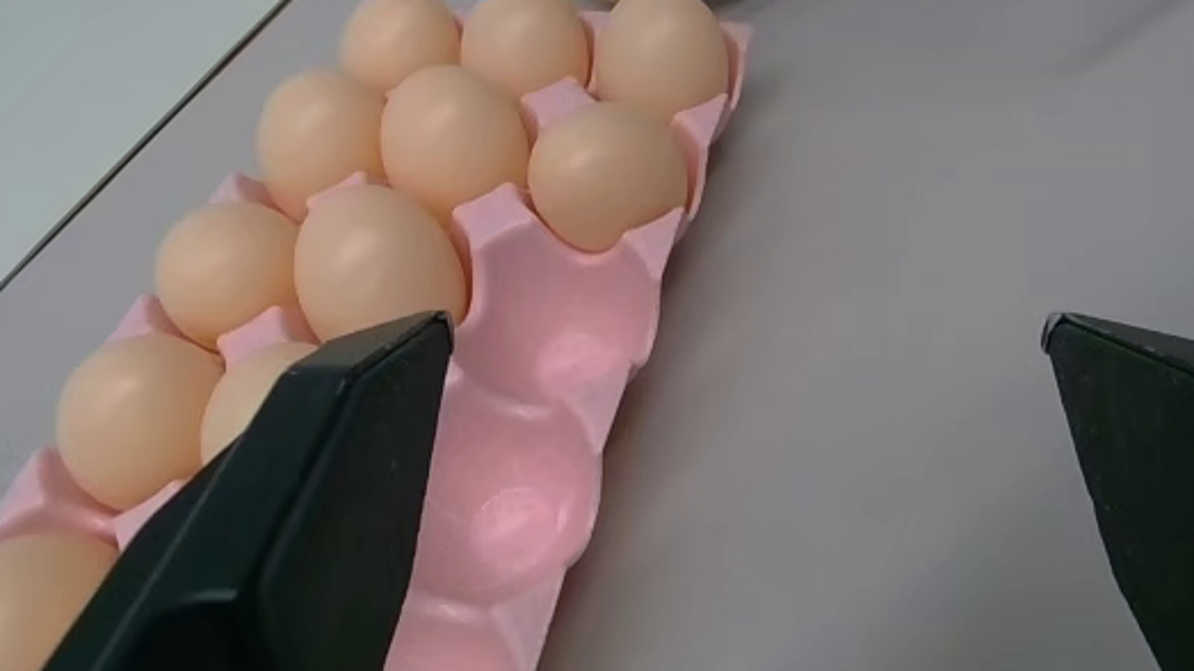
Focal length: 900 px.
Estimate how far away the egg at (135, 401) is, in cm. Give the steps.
Real size ≈ 3.8 cm
Edge pixels: (112, 508), (151, 334)
Size in pixels = √((151 - 112)² + (508 - 334)²) = 178 px
Distance = focal length · real size / size in pixels = 900 · 3.8 / 178 = 19.2 cm
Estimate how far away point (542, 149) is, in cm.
21.6
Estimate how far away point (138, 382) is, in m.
0.193
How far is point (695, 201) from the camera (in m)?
0.229
